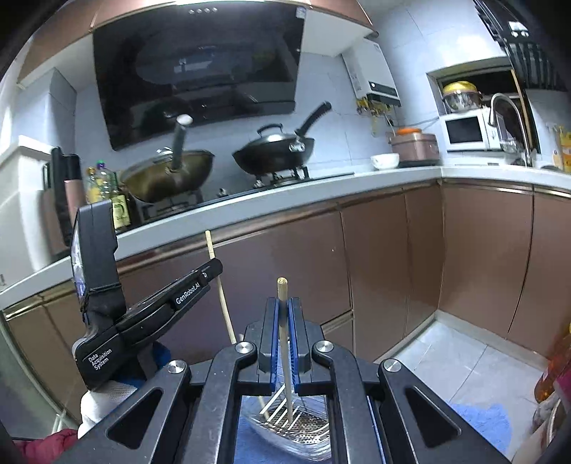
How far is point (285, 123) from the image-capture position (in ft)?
3.321

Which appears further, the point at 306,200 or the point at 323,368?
the point at 306,200

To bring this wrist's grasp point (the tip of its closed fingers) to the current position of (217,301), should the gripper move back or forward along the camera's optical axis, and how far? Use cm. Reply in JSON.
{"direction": "forward", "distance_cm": 33.7}

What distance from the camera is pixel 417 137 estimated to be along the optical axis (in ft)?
3.249

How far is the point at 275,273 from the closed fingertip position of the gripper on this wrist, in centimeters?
38.0

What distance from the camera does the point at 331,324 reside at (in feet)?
2.002

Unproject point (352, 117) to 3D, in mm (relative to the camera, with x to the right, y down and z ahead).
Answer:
(442, -827, 1154)

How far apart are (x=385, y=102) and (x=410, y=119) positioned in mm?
251

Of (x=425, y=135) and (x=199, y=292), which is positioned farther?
(x=425, y=135)

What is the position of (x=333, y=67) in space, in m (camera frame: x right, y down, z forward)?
(0.334, -1.177, 1.038)

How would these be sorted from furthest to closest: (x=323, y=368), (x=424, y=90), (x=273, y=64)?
(x=424, y=90) → (x=273, y=64) → (x=323, y=368)

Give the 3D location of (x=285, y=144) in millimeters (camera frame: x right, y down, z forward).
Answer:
(11, -340, 659)

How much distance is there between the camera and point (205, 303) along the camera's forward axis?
0.455 metres

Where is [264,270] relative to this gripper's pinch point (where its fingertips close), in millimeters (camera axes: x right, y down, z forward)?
(-40, 12, 367)

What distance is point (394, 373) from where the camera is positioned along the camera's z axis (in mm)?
57

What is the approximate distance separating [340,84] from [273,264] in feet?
4.242

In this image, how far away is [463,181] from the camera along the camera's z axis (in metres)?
0.637

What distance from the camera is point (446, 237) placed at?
793 millimetres

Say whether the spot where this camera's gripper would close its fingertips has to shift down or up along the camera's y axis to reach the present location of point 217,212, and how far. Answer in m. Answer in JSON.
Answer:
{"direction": "up", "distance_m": 0.109}

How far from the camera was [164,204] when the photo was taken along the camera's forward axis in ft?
2.146

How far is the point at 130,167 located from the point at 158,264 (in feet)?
1.091

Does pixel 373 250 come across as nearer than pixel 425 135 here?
Yes

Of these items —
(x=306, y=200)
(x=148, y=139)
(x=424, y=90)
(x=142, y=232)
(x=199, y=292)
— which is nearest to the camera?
(x=199, y=292)

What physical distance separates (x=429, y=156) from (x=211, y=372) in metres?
1.432

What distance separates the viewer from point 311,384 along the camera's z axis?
64 mm

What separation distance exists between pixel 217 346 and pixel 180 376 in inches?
19.19

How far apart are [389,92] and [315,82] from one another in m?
0.525
